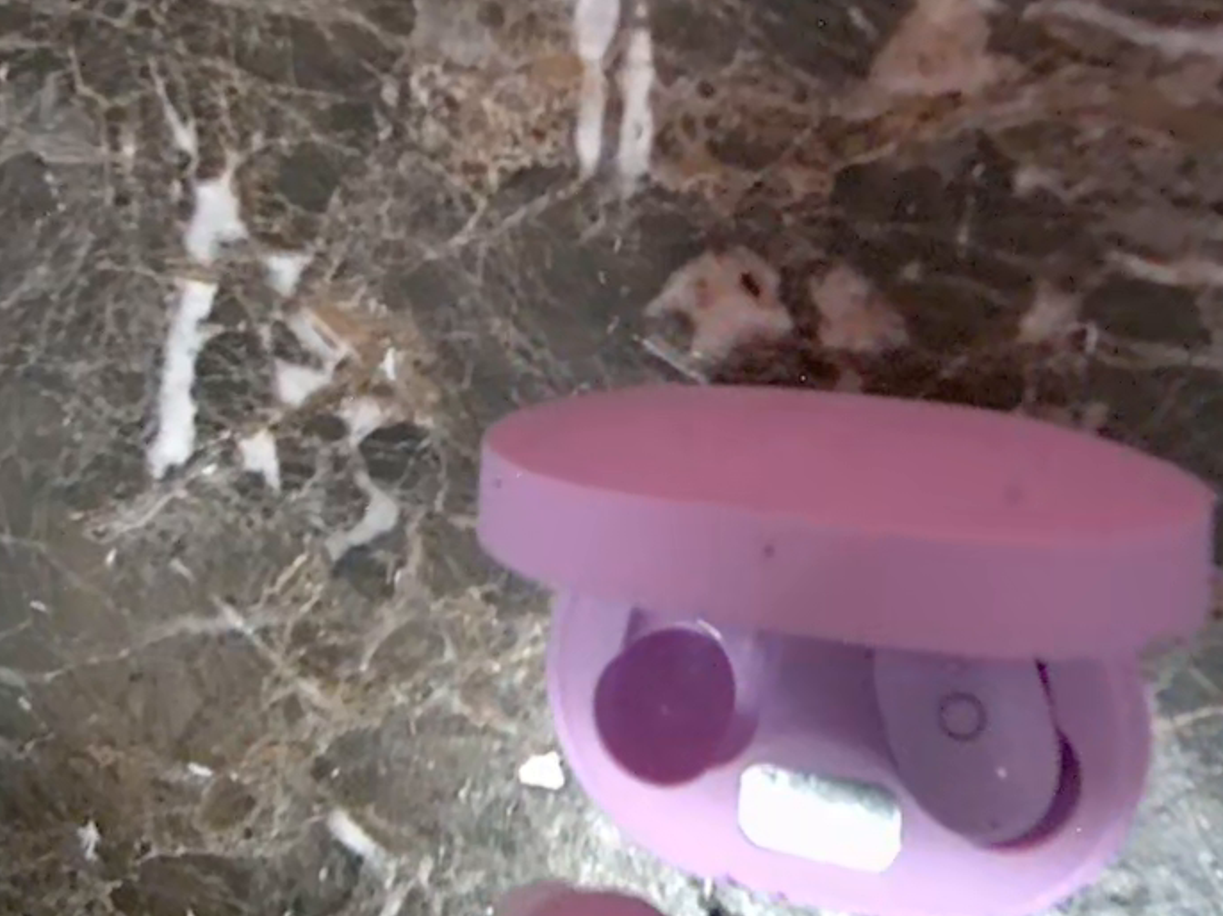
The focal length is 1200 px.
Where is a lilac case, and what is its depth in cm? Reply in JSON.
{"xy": [804, 523], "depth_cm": 8.3}
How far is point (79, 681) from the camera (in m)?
0.17
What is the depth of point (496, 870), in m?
0.15
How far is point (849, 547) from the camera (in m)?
0.08
